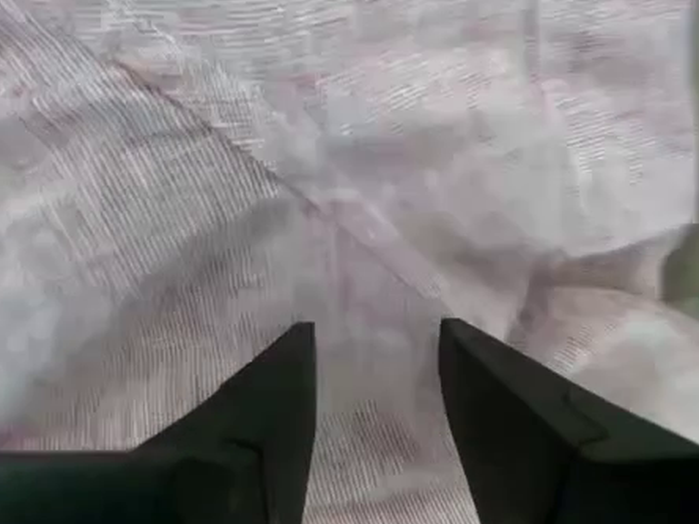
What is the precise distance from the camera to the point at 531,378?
0.078 m

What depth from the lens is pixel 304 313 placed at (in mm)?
123

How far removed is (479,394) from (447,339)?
0.017 metres

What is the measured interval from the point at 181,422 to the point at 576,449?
0.048 m

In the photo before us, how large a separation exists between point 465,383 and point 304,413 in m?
0.029

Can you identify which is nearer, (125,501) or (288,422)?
(125,501)

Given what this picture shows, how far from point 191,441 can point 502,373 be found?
4.7 centimetres

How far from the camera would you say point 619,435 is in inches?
2.43

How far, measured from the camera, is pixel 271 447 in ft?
0.203

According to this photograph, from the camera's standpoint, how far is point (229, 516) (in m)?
0.046

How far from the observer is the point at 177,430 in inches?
2.45

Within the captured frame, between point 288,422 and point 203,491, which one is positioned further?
point 288,422

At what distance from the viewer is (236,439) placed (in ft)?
0.196

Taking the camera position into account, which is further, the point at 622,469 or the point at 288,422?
the point at 288,422

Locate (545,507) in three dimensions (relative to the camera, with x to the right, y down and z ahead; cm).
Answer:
(2.5, 3.1, 6.6)

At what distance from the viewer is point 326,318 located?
0.123 meters

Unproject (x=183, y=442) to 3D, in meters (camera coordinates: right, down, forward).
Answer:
(-0.019, 0.021, 0.059)
